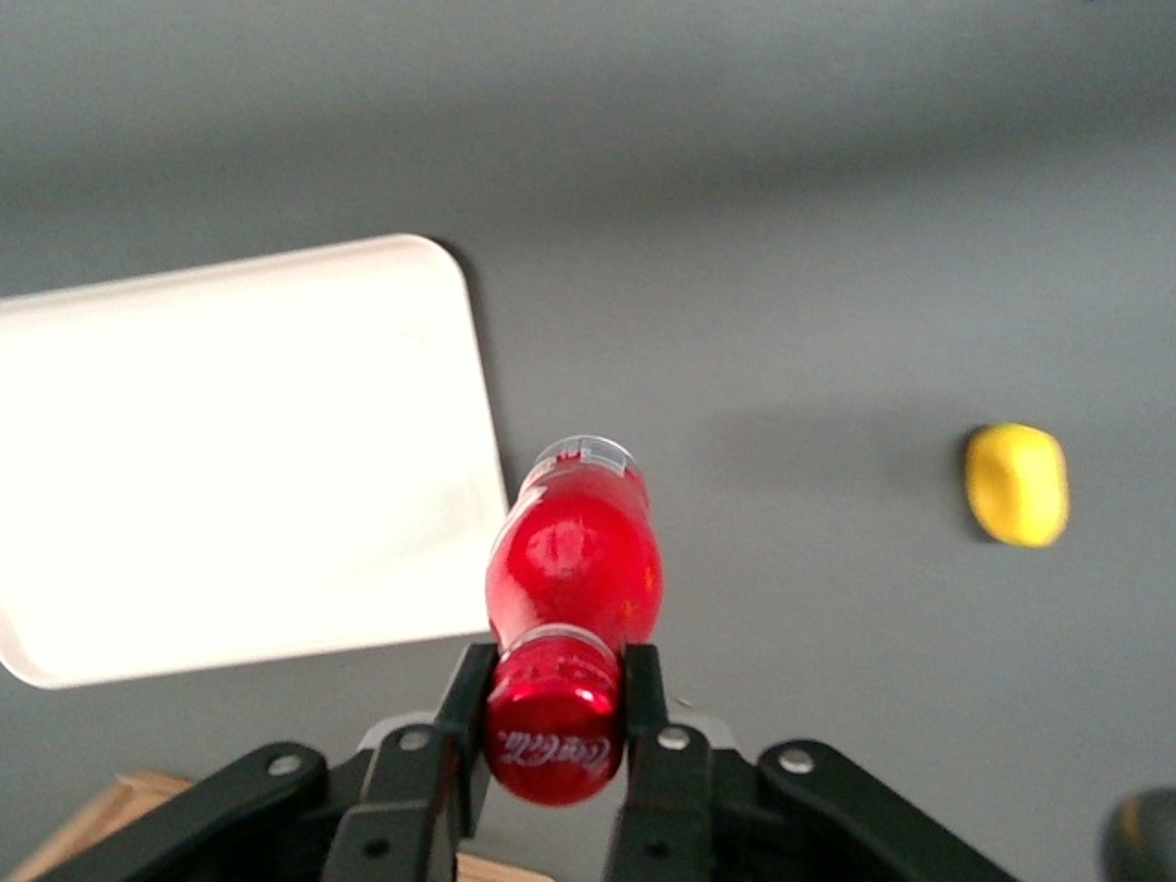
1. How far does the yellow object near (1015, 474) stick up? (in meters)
roughly 0.043 m
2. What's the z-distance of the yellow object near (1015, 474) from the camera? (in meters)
roughly 0.425 m
